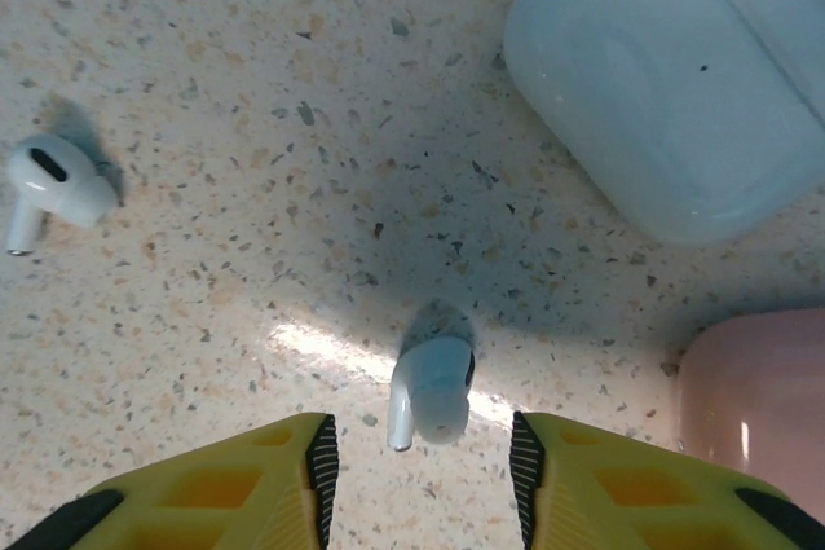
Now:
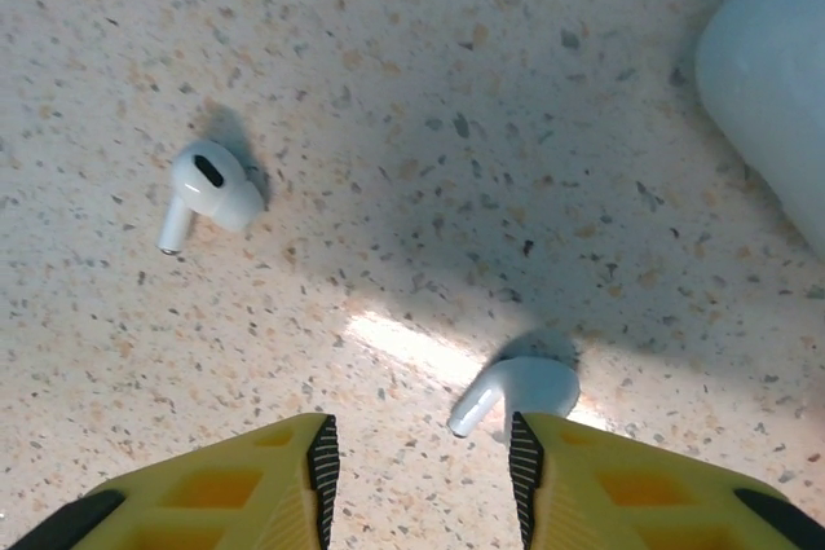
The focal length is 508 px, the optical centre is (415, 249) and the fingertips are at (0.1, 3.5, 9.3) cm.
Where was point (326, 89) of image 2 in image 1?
[173, 81]
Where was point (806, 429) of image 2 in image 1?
[641, 387]
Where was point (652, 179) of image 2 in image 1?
[485, 158]
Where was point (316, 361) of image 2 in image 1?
[185, 358]
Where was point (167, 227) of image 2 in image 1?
[14, 227]
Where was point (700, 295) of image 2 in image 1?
[539, 267]
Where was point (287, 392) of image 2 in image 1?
[159, 393]
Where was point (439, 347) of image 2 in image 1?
[304, 335]
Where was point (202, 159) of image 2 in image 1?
[39, 153]
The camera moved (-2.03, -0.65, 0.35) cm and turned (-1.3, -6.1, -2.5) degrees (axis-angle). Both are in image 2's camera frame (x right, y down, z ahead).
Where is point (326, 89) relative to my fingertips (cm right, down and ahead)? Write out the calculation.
Same point in image 1: (173, 81)
Lens distortion: small
With the camera's turn undone = (173, 81) rotated by (1.3, 6.1, 2.5) degrees = (242, 67)
Disparity in x = 242 - 326 = -84 px
Pixels from centre = 242 - 415 = -173 px
Depth = (focal length * move right - pixels from centre * move ahead) / disparity = (508 * (-2.03) - (-173) * 0.35) / (-84) = (-1031.24 - (-60.55)) / (-84) = -970.69 / (-84) = 11.6 cm
Right of the camera = (x - centre x) * depth / focal length = (326 - 415) * 11.6 / 508 = -2.0 cm
Down from the camera = (y - centre y) * depth / focal length = (89 - 249) * 11.6 / 508 = -3.7 cm
Offset = (right, down, depth) - fingertips = (-2.0, -3.7, 11.6) - (0.1, 3.5, 9.3) = (-2.1, -7.2, 2.3) cm
Between the fingers? no
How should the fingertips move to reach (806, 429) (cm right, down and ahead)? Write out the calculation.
Same point in image 1: (641, 387)
Lens distortion: small
With the camera's turn undone = (641, 387) rotated by (1.3, 6.1, 2.5) degrees = (701, 393)
Disparity in x = 701 - 806 = -105 px
Pixels from centre = 701 - 415 = 286 px
Depth = (focal length * move right - pixels from centre * move ahead) / disparity = (508 * (-2.03) - 286 * 0.35) / (-105) = (-1031.24 - 100.1) / (-105) = -1131.34 / (-105) = 10.8 cm
Right of the camera = (x - centre x) * depth / focal length = (806 - 415) * 10.8 / 508 = 8.3 cm
Down from the camera = (y - centre y) * depth / focal length = (429 - 249) * 10.8 / 508 = 3.8 cm
Offset = (right, down, depth) - fingertips = (8.3, 3.8, 10.8) - (0.1, 3.5, 9.3) = (8.2, 0.3, 1.5) cm
Between the fingers? no
